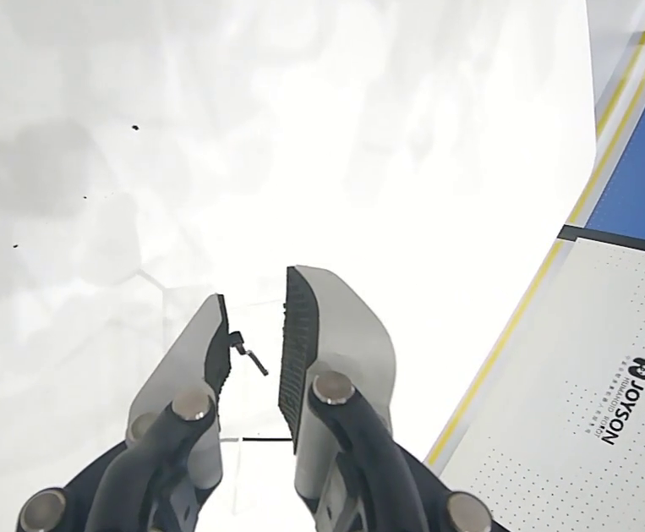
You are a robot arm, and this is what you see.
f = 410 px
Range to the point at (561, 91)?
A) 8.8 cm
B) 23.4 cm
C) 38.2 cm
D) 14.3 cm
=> C
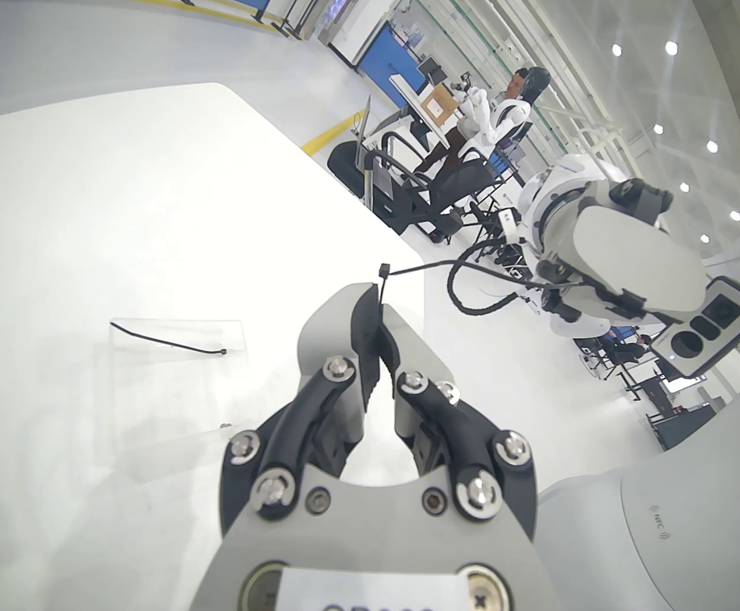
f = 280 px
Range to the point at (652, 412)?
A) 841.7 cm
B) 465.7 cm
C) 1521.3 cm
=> B
